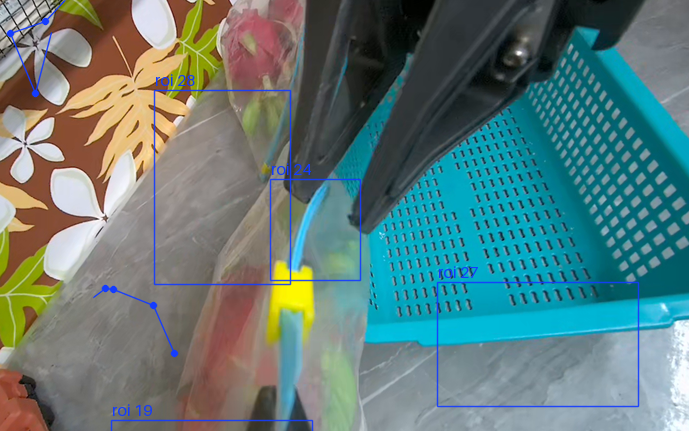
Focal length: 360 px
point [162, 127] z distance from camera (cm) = 63
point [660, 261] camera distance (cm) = 32
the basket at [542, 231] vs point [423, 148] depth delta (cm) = 28
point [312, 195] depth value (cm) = 12
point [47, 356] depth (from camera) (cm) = 43
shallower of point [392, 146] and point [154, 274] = point [392, 146]
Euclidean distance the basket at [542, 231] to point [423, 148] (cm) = 33
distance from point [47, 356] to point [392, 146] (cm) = 57
